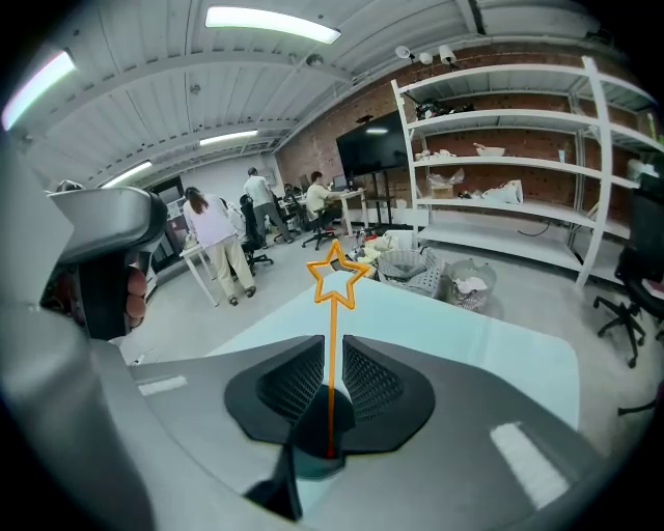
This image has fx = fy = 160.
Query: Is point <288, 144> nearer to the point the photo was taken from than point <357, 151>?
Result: No.
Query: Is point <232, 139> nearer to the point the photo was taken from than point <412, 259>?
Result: No.
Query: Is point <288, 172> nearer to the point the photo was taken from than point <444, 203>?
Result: No.
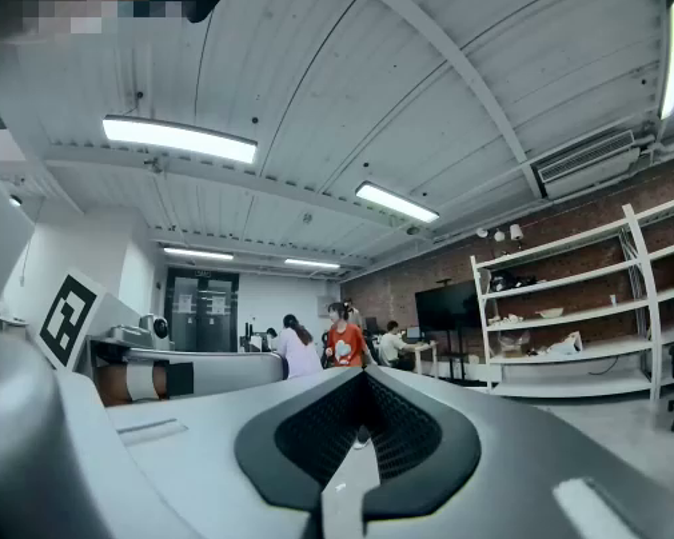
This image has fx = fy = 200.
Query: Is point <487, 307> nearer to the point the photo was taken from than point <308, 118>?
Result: No.
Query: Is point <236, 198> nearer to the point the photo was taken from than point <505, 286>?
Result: No.
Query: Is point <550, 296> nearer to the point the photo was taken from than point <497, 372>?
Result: Yes.
